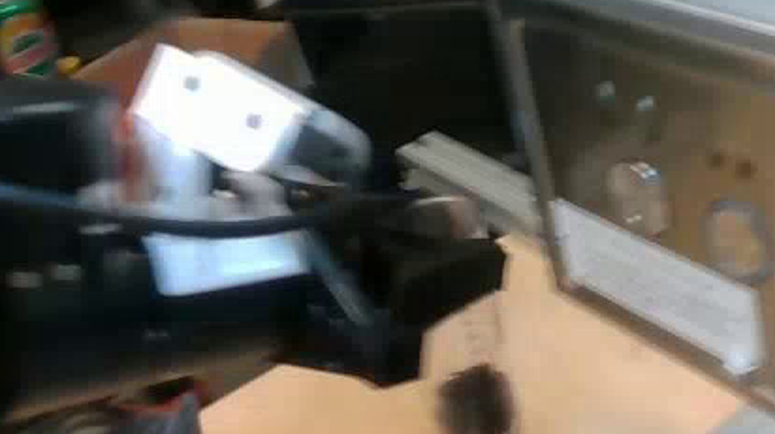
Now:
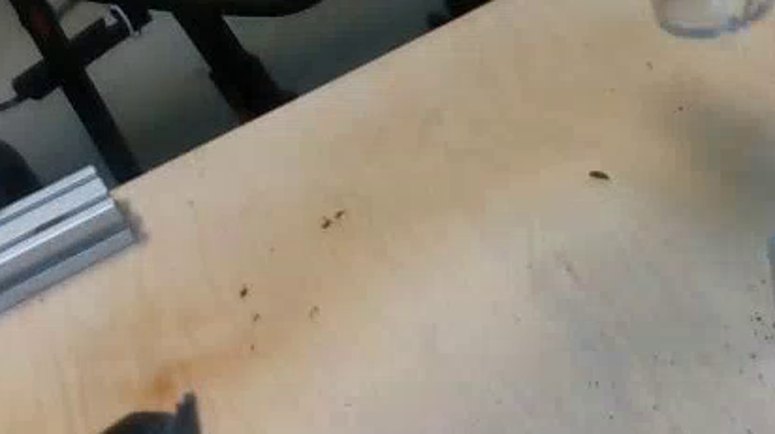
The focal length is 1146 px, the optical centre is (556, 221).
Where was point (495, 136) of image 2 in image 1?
out of view
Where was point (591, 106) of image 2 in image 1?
[414, 432]
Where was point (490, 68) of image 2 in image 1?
[336, 395]
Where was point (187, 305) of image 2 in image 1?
out of view
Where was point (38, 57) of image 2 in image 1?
out of view
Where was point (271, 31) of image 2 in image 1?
hidden
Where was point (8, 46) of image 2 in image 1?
out of view
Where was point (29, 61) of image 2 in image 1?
out of view
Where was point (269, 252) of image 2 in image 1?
out of view
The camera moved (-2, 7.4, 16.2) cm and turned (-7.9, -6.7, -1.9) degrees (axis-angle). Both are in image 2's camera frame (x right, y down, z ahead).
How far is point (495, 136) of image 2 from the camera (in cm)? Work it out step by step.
Match in image 1: out of view, so can't triangulate
Depth ~ 47.2 cm
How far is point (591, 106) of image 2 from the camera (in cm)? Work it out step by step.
Match in image 1: (414, 432)
Lens distortion: small
Without the rotation = (414, 432) rotated by (7.9, 6.7, 1.9) degrees = (546, 268)
Disparity in y = 268 - 106 = 162 px
Pixels from centre = 268 - 221 = 47 px
Depth = (focal length * move down - pixels from centre * move ahead) / disparity = (1146 * 7.4 - 47 * 16.2) / 162 = (8480.4 - 761.4) / 162 = 7719 / 162 = 47.6 cm
